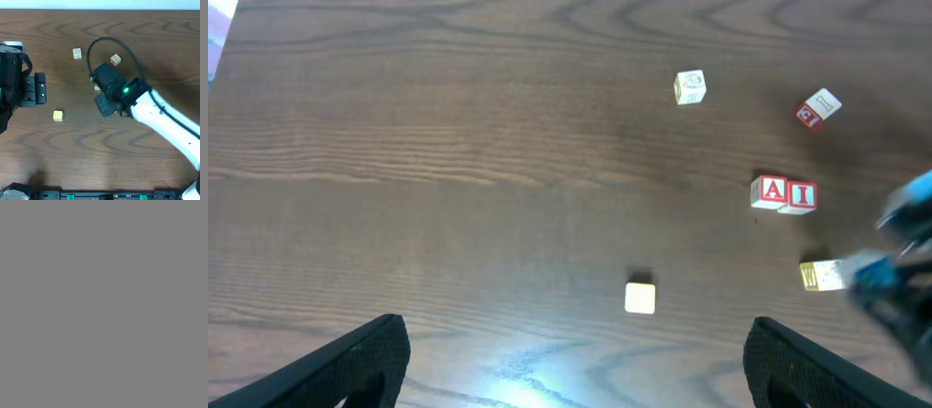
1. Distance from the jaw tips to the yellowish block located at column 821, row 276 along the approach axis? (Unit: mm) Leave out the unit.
239
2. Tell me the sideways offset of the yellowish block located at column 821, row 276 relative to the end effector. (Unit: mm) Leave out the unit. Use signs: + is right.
260
